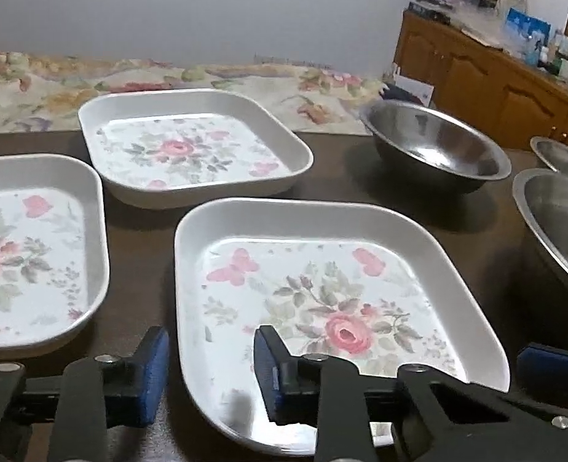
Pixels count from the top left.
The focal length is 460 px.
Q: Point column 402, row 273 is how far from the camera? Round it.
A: about 25 cm
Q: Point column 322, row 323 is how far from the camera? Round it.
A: about 21 cm
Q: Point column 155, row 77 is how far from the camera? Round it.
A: about 116 cm
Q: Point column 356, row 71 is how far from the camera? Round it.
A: about 224 cm
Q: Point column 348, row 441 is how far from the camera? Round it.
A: about 7 cm
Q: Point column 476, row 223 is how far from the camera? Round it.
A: about 33 cm
